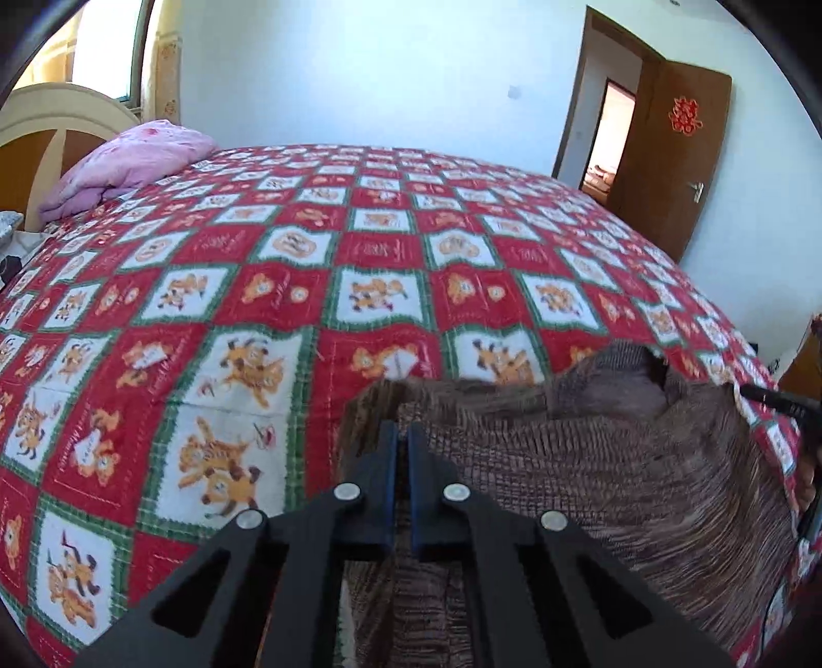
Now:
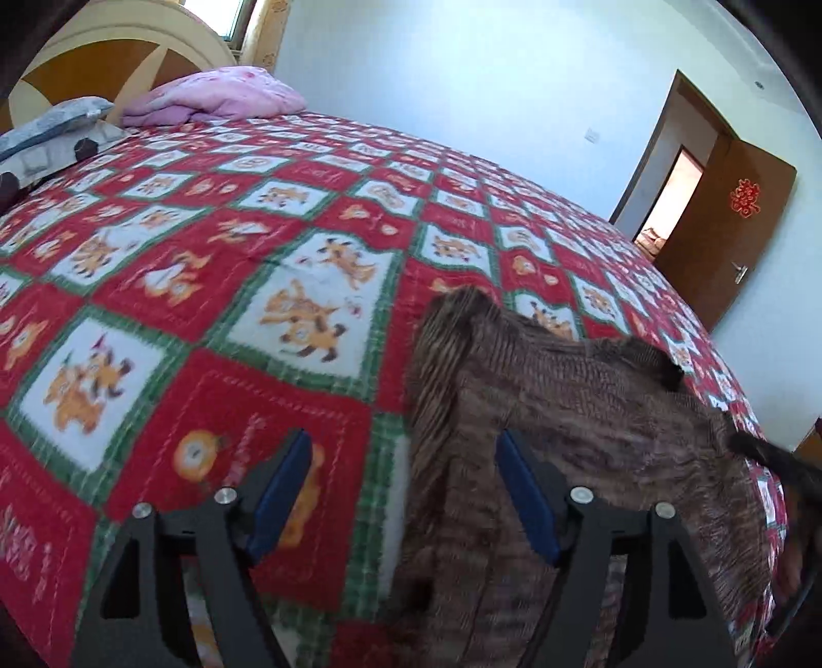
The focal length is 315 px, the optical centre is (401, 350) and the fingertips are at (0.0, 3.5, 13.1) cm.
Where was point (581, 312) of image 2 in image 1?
[538, 326]
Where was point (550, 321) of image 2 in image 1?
[501, 357]
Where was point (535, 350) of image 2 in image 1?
[481, 432]
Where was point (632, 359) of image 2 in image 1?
[606, 367]
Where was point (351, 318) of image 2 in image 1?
[263, 454]
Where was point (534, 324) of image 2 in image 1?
[477, 384]
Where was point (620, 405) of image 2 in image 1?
[599, 479]
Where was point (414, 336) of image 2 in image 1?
[336, 451]
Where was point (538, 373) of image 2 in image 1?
[489, 471]
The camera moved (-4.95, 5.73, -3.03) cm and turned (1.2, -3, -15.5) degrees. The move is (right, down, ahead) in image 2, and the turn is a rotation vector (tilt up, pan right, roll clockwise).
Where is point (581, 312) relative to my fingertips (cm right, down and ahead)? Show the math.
In image 1: (538, 326)
Lens distortion: too large to triangulate
Depth ~ 28.4 cm
Right of the camera ~ 18.5 cm
Down from the camera ~ -3.9 cm
Offset = (right, down, depth) - fingertips = (18.5, -3.9, 28.4) - (0.0, 3.5, 13.1) = (18.5, -7.4, 15.3) cm
Between the fingers? no
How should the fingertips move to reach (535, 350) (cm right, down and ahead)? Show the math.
In image 1: (481, 432)
Lens distortion: small
Corrected for the turn = (481, 432) rotated by (-1.2, 3, 15.5) degrees = (473, 461)
Parallax in y = 461 - 350 = 111 px
Pixels from centre = 461 - 350 = 111 px
Depth = (focal length * move down - pixels from centre * move ahead) / parallax = (315 * 5.73 - 111 * (-3.03)) / 111 = (1804.95 - (-336.33)) / 111 = 2141.28 / 111 = 19.3 cm
Right of the camera ~ 8.7 cm
Down from the camera ~ 0.0 cm
Offset = (right, down, depth) - fingertips = (8.7, 0.0, 19.3) - (0.0, 3.5, 13.1) = (8.7, -3.5, 6.2) cm
Between the fingers? no
